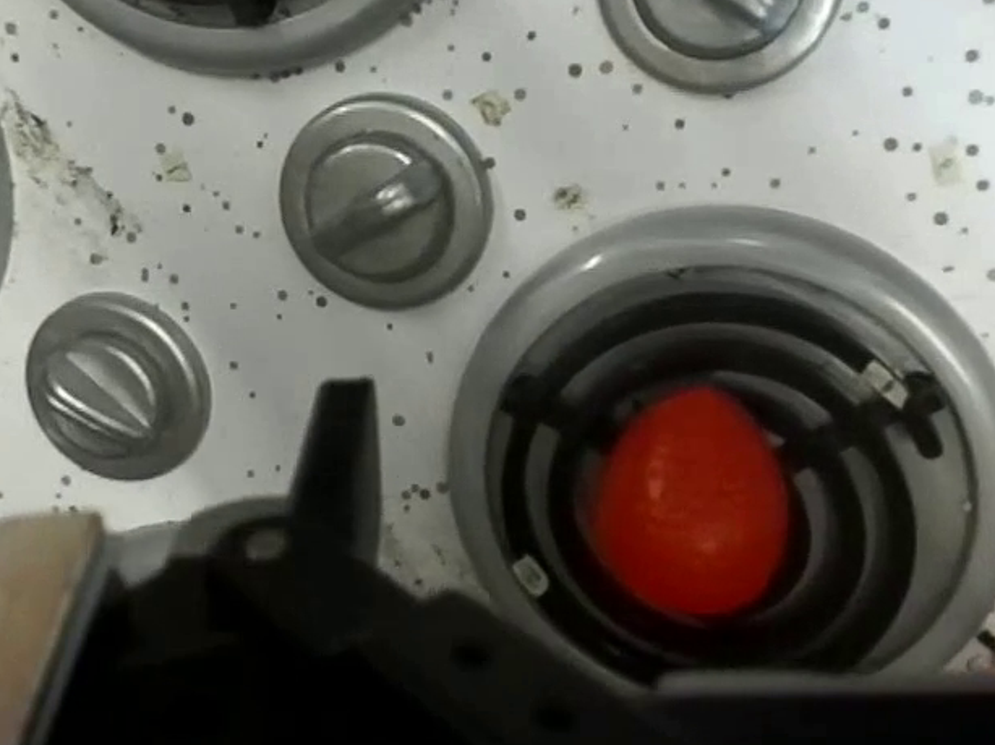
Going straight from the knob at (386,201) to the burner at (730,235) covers 8.1 centimetres.
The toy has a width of 4.8 centimetres.
